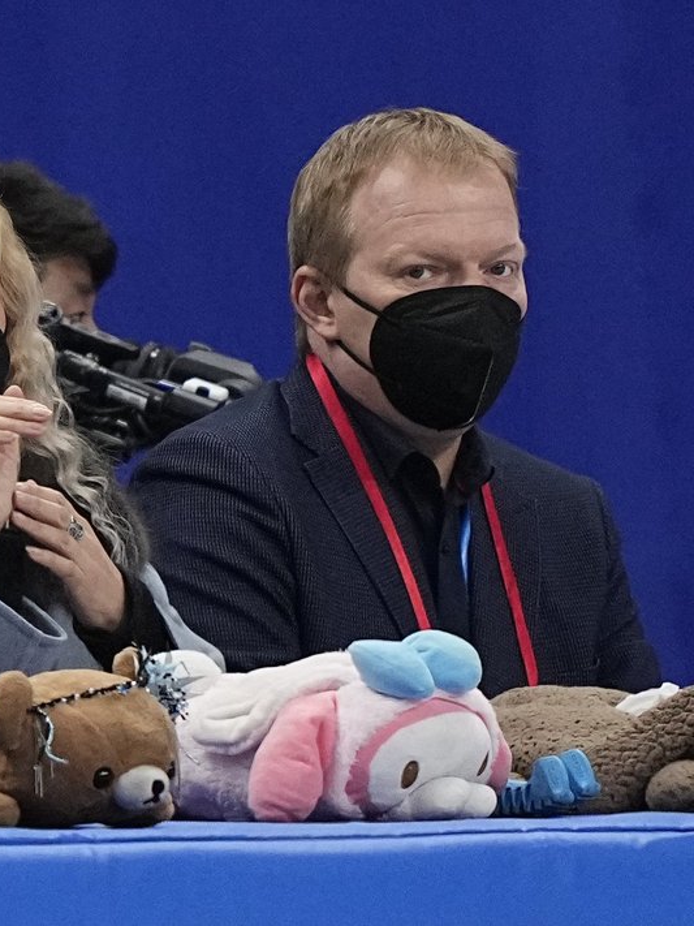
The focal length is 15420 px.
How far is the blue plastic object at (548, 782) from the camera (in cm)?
1111.4
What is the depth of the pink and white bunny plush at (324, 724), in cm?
1106.5
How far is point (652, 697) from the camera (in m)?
11.241
